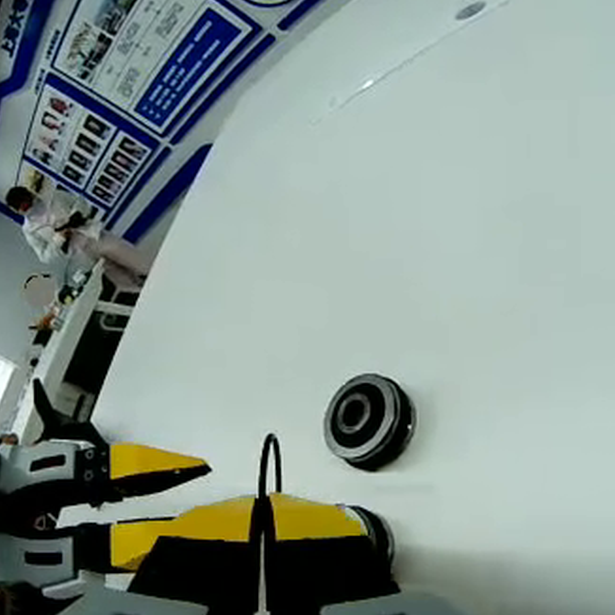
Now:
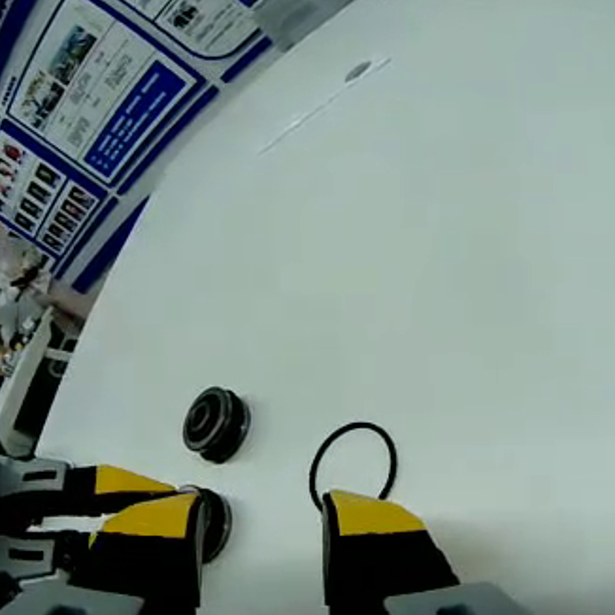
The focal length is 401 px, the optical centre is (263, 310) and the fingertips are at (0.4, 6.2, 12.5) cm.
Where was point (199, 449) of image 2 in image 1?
[354, 455]
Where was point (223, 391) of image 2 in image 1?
[382, 380]
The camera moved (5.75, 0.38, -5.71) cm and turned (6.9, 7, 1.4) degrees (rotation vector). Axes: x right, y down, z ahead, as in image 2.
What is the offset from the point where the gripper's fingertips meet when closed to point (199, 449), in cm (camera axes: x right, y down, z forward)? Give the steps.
Match in image 1: (354, 455)
Lens distortion: too large to triangulate
Depth by eye ≈ 21.6 cm
Right of the camera ≈ -3.6 cm
Down from the camera ≈ 7.9 cm
From the fingertips = (right, down, depth) − fingertips = (-3.6, 7.9, 21.6) − (0.4, 6.2, 12.5) = (-4.0, 1.7, 9.1) cm
Would the fingertips close on that exact spot? no
